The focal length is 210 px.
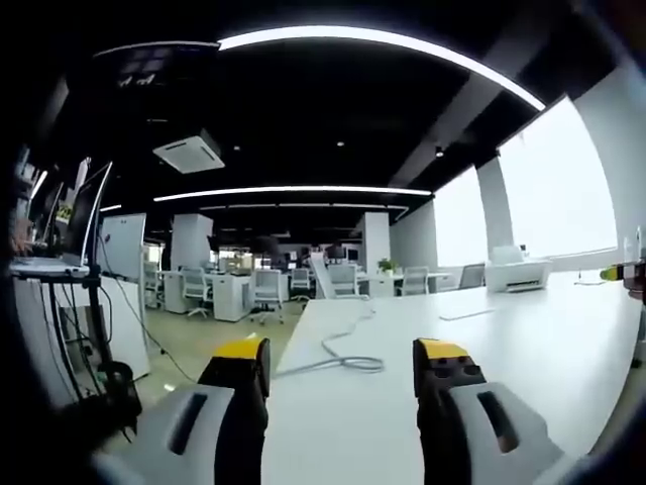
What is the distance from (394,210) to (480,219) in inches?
126.27

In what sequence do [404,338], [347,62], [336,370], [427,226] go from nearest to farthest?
[336,370] < [404,338] < [347,62] < [427,226]

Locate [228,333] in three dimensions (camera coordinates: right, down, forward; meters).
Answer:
(-1.461, 1.235, 2.403)

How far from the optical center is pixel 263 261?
4258mm

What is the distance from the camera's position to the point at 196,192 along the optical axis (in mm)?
3682

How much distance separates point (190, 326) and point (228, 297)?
838 millimetres

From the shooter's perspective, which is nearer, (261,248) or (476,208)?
(476,208)

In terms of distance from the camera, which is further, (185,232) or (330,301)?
(185,232)

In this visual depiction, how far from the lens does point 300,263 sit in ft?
18.393

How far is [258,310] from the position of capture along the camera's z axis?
3767 mm

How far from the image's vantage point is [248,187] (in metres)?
4.002

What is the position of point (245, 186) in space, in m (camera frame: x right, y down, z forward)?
(-1.967, -1.202, 4.178)

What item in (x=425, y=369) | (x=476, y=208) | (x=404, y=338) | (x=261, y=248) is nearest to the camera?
(x=425, y=369)

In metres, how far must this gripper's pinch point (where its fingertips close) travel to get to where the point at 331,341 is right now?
0.378

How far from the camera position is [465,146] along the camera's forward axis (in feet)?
8.981

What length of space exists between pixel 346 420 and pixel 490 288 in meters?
1.187

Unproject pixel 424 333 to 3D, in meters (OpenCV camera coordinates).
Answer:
(0.222, 0.232, 0.470)

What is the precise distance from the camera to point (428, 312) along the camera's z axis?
707 millimetres

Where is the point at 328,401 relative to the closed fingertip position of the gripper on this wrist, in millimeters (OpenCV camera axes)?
(-8, 148, 86)

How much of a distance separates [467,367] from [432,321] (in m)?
0.590

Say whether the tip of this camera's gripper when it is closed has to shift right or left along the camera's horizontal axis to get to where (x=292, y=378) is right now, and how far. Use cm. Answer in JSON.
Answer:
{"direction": "left", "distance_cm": 6.6}

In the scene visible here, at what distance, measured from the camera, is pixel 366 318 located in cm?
67.6

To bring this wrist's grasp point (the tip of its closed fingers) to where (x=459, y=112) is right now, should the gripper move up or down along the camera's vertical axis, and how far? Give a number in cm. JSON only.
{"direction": "up", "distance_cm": 171.4}

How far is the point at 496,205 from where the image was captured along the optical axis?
2623mm

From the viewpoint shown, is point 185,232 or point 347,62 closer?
point 347,62

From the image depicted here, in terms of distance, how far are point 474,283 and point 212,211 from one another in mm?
6275

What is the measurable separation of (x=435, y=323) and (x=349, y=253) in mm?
5372
